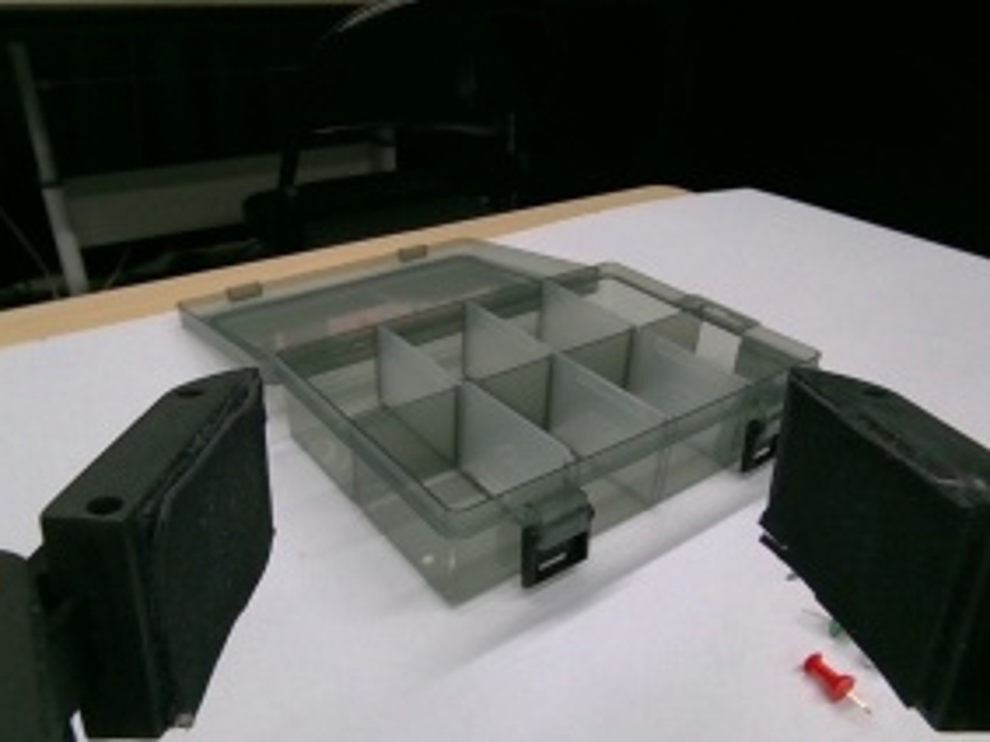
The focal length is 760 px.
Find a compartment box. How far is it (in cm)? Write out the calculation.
Position in the image: (522, 390)
Edges: (312, 454), (796, 341)
Size in the image = sqrt((796 - 312)**2 + (454 - 341)**2) = 497 px
Real size ~ 21.6 cm
Distance from the camera = focal length * real size / size in the image = 760 * 21.6 / 497 = 33.0 cm
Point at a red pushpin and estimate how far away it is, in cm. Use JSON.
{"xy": [837, 684], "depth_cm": 22.5}
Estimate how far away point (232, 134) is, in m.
1.56
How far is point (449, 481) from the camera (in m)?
0.31
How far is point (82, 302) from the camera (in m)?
0.45
